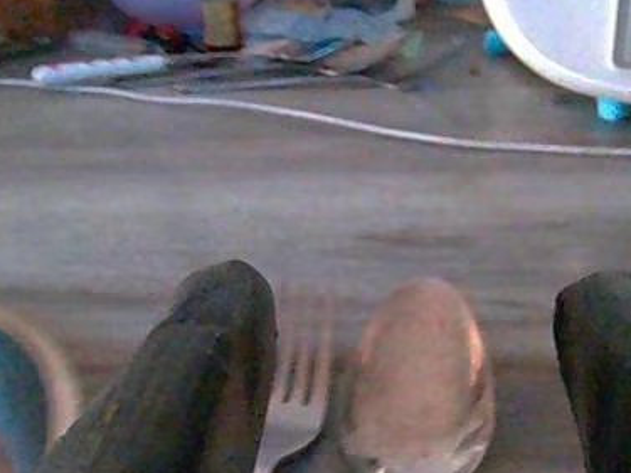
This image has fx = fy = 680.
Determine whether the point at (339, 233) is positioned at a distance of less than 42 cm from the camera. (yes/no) yes
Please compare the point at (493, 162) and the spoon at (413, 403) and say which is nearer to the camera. Should be the spoon at (413, 403).
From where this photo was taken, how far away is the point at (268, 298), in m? Close to 0.100 m.
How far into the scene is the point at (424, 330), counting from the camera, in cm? Somewhere near 20.5 cm.
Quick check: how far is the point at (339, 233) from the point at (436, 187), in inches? It comes to 2.2 in.
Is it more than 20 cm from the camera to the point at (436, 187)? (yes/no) yes
